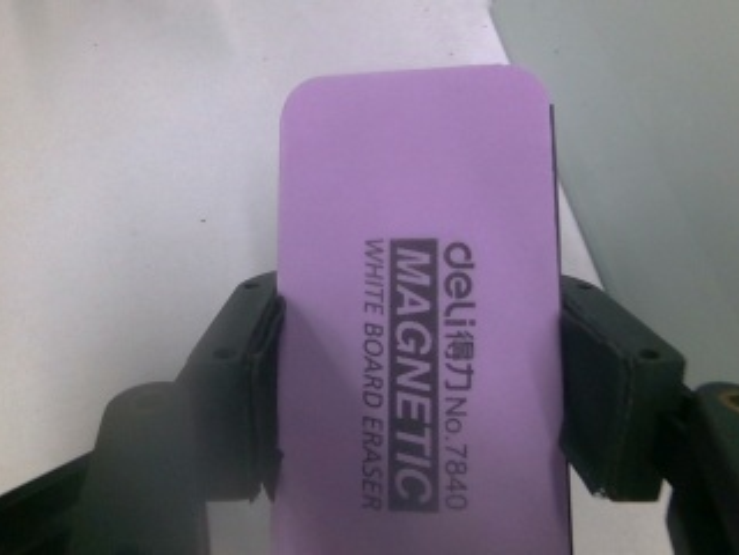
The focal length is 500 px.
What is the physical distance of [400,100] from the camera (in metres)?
0.08

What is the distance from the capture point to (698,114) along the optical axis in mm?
122

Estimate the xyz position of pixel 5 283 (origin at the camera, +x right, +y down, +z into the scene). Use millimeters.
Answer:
(-116, 2, 158)

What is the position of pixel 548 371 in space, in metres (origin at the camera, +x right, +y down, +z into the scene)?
(0.026, 0.014, 0.074)

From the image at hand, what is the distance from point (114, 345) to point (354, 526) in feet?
0.35

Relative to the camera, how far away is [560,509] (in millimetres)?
71

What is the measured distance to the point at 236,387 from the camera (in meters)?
0.07

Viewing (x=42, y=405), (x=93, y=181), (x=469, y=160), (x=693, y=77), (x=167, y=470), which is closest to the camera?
(x=167, y=470)

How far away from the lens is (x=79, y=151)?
0.17m

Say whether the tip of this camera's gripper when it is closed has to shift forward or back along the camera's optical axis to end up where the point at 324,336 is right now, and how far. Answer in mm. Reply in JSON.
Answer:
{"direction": "back", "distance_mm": 34}

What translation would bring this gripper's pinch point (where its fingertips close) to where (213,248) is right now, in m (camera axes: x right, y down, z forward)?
(-0.058, -0.016, 0.047)

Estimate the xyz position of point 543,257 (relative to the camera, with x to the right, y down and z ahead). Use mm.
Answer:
(26, -3, 76)

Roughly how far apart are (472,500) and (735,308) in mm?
89

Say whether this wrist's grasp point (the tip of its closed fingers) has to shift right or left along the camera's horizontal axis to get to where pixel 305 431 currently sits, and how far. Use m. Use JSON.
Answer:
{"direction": "left", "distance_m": 0.018}

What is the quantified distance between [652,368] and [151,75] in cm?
18.9

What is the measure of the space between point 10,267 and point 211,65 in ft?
0.32

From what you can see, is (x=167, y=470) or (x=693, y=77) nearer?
(x=167, y=470)

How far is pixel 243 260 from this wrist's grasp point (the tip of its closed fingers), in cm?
6.7

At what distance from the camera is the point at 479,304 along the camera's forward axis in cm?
7.5

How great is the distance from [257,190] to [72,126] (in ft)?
0.24

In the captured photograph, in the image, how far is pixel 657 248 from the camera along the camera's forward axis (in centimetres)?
13.5

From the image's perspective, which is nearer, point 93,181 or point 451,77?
point 451,77

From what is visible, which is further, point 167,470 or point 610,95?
point 610,95

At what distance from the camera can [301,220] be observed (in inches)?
3.21

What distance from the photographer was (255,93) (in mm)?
180

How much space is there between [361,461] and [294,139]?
53 mm

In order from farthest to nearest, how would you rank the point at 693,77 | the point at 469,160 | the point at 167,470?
the point at 693,77 → the point at 469,160 → the point at 167,470
